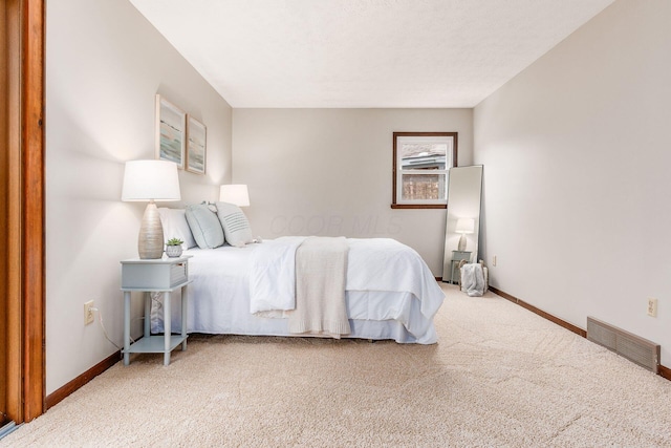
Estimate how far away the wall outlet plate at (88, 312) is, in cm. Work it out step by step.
Edges: (88, 301), (89, 324)
Physical span ≈ 13.5 cm
Span in pixels = √((89 - 88)² + (324 - 301)²) = 23 px
Focal length ≈ 340 px
Depth = focal length × physical span / span in pixels = 340 × 13.5 / 23 = 199.6 cm
